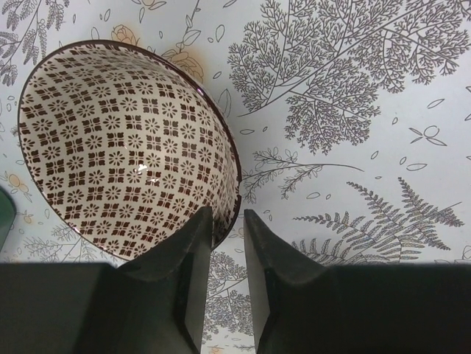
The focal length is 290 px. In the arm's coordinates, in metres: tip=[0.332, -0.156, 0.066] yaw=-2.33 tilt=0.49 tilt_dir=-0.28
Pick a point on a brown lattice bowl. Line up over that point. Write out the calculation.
Brown lattice bowl: at (125, 147)
Going straight down, the gripper lands at: (227, 214)
Error right in the image ≈ -0.069 m
Error up in the image ≈ 0.022 m
Image right, in the arm's axes = (cos(yaw), sin(yaw)) = (cos(-2.33), sin(-2.33)) = (-0.688, -0.725)
Image up, in the arm's axes = (-sin(yaw), cos(yaw)) = (0.725, -0.688)
Move = error right × image right + error up × image up = -0.069 × (-0.688, -0.725) + 0.022 × (0.725, -0.688) = (0.063, 0.035) m
Target = tip + move = (0.332, -0.156) + (0.063, 0.035) = (0.395, -0.121) m
Distance to move = √(0.063² + 0.035²) = 0.072 m
Lined up before moving (within 0.02 m)? 0.072 ≥ 0.02, so no
